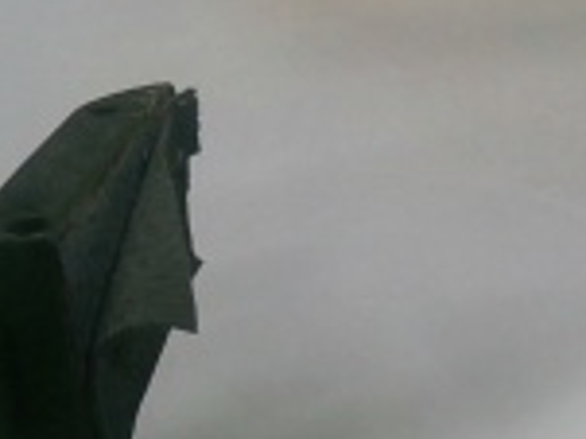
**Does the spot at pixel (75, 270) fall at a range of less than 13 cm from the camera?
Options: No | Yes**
Yes

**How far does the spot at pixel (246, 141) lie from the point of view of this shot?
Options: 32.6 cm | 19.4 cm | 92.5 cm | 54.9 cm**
19.4 cm

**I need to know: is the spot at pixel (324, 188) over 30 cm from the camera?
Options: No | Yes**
No

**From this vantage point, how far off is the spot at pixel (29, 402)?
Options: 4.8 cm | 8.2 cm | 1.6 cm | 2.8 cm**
8.2 cm

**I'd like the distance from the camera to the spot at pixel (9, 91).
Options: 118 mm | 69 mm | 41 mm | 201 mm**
201 mm

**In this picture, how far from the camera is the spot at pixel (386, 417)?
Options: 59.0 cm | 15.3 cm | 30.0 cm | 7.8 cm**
15.3 cm

